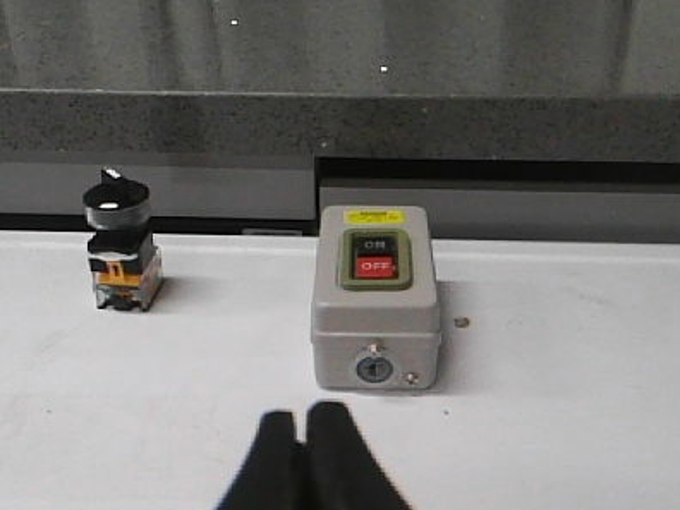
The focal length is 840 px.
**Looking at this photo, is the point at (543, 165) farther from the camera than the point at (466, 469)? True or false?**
true

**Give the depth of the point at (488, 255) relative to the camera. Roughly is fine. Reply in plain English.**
From the viewpoint of this photo, the point at (488, 255) is 0.51 meters away.

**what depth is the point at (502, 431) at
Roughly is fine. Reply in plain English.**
Along the camera's viewing axis, the point at (502, 431) is 0.38 meters out.

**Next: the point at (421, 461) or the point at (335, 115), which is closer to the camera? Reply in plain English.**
In the comparison between the point at (421, 461) and the point at (335, 115), the closer to the camera is the point at (421, 461).

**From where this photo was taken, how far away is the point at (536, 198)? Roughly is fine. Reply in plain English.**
The point at (536, 198) lies at roughly 0.52 meters from the camera.

